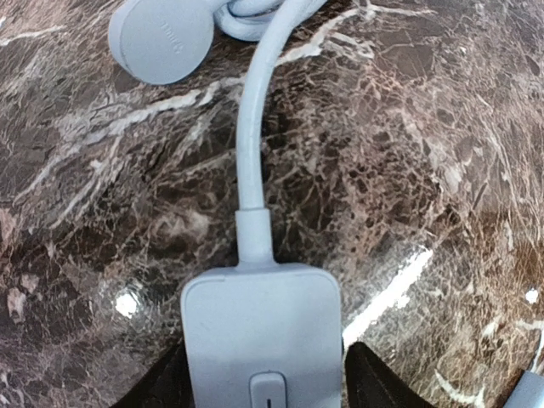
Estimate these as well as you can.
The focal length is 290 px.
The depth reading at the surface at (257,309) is 7 centimetres.
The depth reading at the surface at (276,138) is 11 centimetres.
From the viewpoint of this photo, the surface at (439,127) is 11 centimetres away.
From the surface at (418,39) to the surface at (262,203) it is 12 centimetres.
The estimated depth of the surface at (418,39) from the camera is 12 centimetres.
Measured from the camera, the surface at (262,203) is 9 centimetres away.
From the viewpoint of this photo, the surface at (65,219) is 10 centimetres away.
